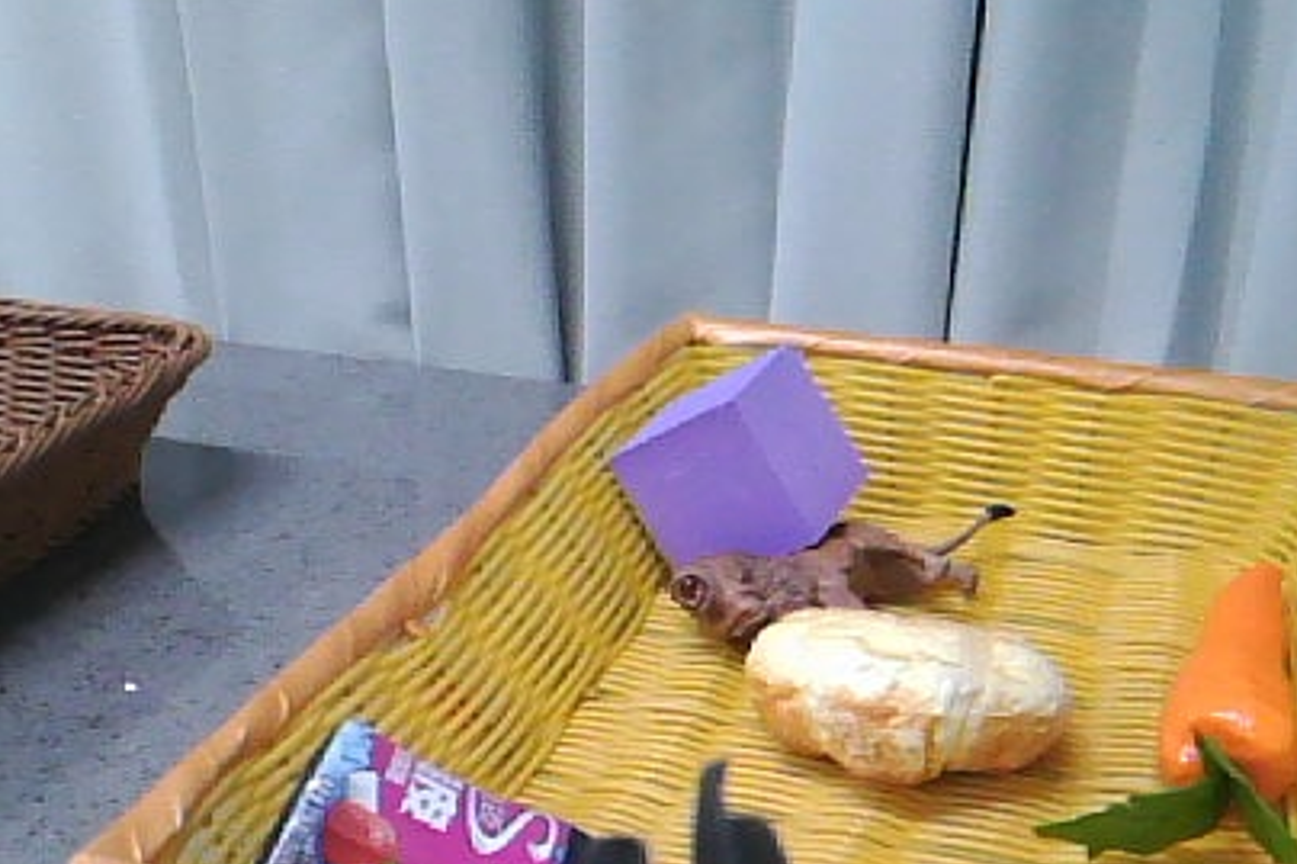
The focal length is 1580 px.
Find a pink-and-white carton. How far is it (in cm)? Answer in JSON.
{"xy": [425, 839], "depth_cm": 35.6}
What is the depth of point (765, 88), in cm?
75.2
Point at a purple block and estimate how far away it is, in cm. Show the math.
Position in the image: (736, 460)
Opposite edges: (650, 525), (837, 418)
Size in the image = √((837 - 650)² + (525 - 418)²) = 215 px
Physical size ≈ 7.9 cm
Depth = focal length · physical size / size in the image = 1580 · 7.9 / 215 = 58.1 cm
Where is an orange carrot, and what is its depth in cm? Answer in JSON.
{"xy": [1234, 688], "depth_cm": 45.9}
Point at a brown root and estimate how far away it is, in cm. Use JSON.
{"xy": [810, 579], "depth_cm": 53.5}
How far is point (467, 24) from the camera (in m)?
0.76
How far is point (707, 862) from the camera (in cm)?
10.6
